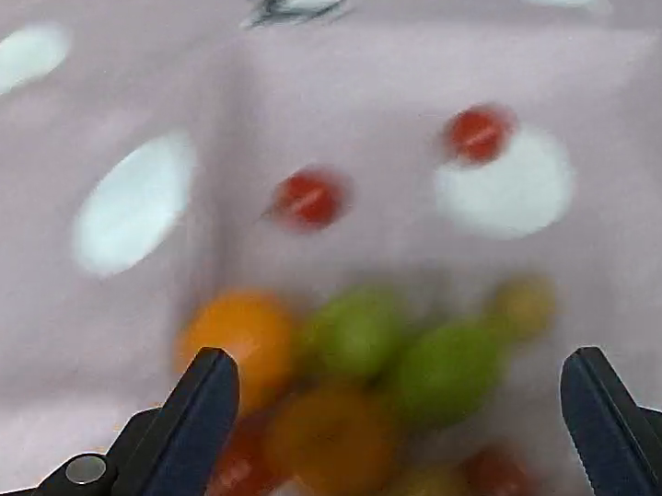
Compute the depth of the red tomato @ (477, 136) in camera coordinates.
0.281 m
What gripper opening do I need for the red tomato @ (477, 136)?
0.030 m
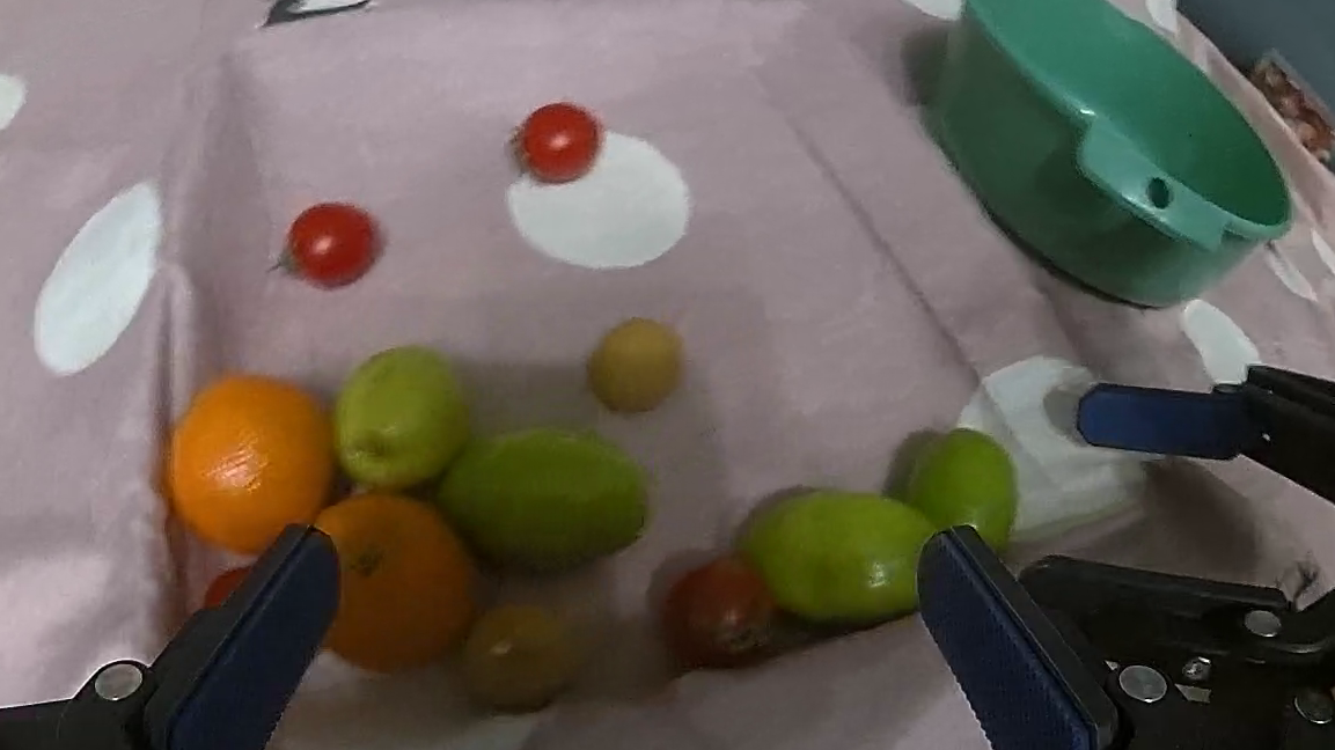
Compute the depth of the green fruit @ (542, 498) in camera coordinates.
0.163 m
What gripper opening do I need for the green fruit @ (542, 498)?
0.035 m
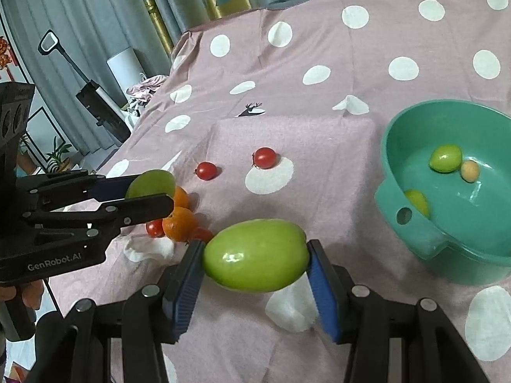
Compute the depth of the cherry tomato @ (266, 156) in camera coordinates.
0.323 m
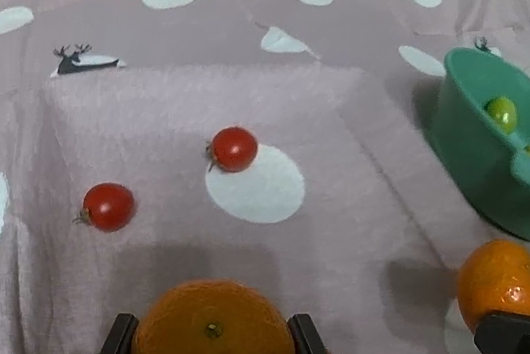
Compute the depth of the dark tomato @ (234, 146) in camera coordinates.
0.254 m
